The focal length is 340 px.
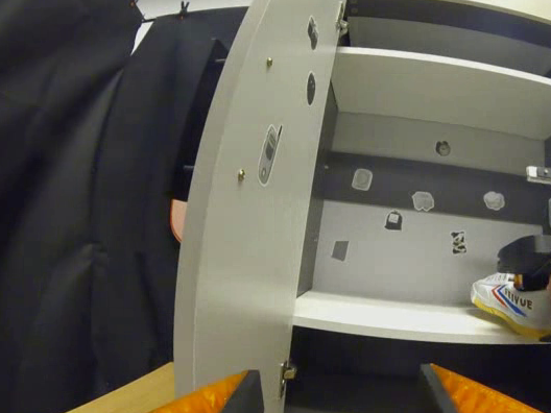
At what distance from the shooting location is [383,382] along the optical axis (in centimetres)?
54.0

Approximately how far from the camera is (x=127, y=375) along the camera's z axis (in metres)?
0.88

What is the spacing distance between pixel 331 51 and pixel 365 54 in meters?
0.09

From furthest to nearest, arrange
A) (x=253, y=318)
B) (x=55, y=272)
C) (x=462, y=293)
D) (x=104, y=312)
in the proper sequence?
(x=104, y=312) → (x=55, y=272) → (x=462, y=293) → (x=253, y=318)

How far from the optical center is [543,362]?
16.12 inches

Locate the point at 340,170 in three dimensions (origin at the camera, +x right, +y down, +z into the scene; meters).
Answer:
(0.138, -0.089, 0.703)

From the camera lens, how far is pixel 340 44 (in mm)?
527

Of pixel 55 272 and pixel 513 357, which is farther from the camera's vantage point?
pixel 55 272

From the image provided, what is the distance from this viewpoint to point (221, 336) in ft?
0.66

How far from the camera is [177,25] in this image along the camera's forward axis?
104.5cm

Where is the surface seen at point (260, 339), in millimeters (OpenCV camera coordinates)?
(-18, 135, 279)

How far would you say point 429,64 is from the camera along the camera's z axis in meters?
0.46

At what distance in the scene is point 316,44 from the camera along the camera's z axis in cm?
34.8

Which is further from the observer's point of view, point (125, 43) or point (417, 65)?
point (125, 43)

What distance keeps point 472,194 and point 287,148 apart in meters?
0.51

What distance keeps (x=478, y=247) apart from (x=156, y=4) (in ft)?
4.78

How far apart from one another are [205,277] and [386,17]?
65.9 cm

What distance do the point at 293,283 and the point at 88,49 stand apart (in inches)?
36.53

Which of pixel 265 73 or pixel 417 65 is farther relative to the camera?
pixel 417 65

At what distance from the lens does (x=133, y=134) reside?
93.2cm

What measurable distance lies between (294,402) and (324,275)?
0.32m

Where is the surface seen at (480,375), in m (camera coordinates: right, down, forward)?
(0.414, 0.408, 0.517)

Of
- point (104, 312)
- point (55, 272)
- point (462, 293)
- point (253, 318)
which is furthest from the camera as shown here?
point (104, 312)
